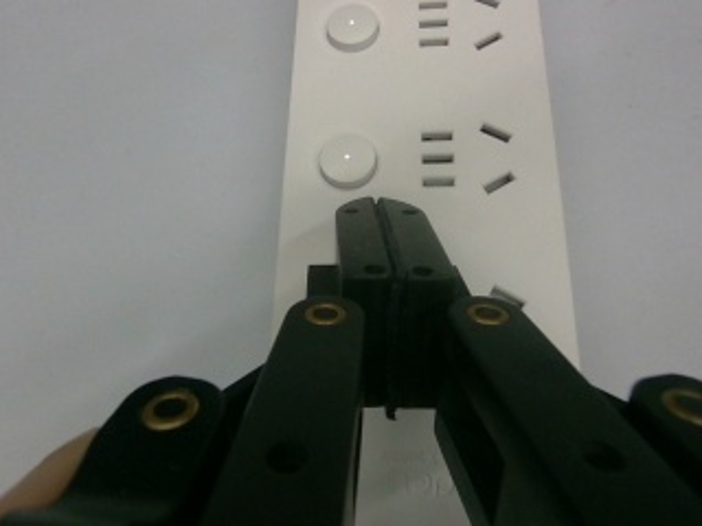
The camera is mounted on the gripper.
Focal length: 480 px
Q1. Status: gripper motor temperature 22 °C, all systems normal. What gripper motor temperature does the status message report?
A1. 22 °C

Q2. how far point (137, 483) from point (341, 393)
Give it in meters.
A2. approx. 0.025 metres

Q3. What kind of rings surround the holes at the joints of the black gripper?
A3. The holes are surrounded by brass-coloured rings.

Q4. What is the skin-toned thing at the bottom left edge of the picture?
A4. It looks like part of a person's hand or finger.

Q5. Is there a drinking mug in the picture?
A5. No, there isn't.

